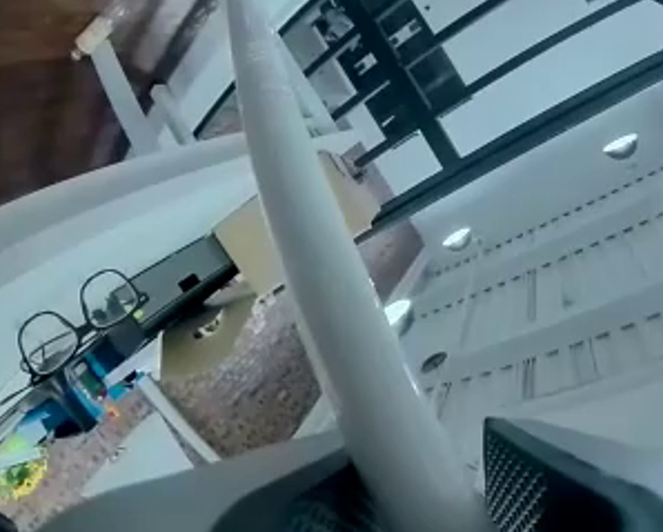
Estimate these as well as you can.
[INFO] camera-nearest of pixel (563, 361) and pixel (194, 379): Pixel (563, 361).
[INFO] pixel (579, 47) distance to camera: 345 cm.
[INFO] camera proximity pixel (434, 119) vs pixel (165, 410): Pixel (434, 119).
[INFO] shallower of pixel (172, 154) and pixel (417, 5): Pixel (172, 154).
